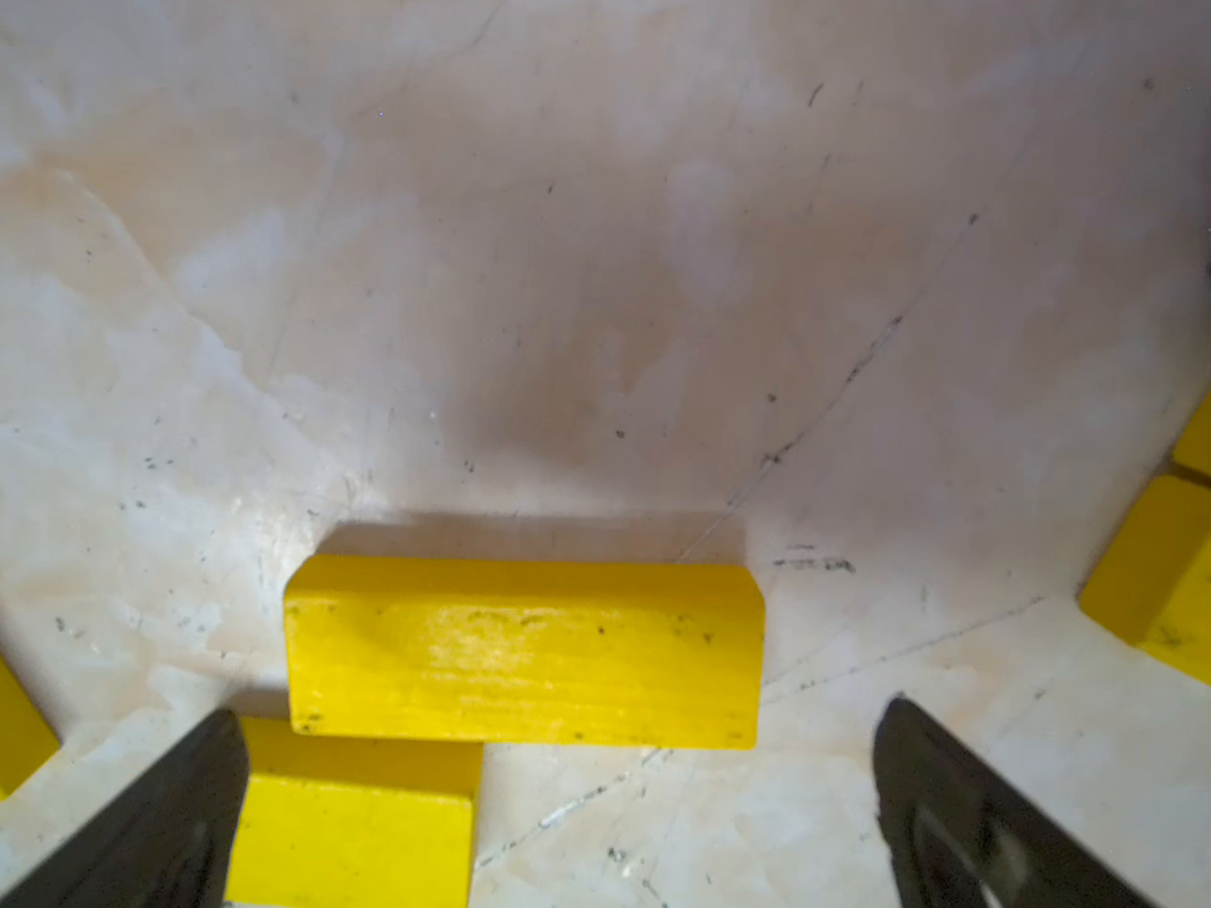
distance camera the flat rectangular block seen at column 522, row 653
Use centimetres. Roughly 12.0 centimetres.
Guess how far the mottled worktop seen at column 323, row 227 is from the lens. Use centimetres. Approximately 12.3 centimetres.
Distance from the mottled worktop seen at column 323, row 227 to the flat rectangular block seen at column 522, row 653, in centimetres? approx 8.5 centimetres
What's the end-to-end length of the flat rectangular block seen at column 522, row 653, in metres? It's about 0.090 metres long.
